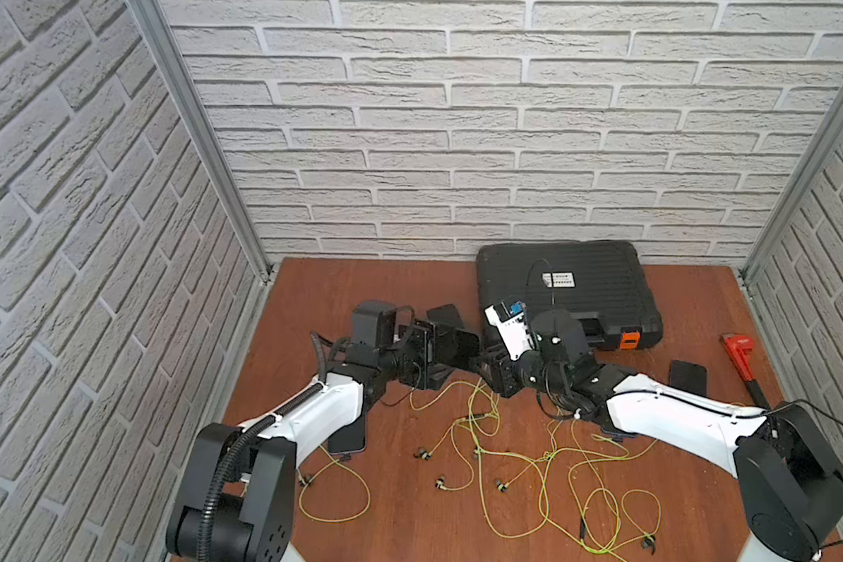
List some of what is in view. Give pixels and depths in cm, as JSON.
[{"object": "red pipe wrench", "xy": [739, 345], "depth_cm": 107.7}]
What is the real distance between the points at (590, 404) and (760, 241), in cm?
79.3
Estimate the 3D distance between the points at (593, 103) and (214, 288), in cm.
84.0
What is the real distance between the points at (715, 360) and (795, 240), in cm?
32.1
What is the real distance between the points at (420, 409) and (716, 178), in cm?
78.1
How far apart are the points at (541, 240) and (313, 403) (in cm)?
77.4
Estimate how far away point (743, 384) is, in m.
1.034
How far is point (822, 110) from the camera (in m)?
0.967
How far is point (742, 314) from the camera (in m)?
1.161
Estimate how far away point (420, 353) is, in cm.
81.3
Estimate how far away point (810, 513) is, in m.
0.479
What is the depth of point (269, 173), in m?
1.073
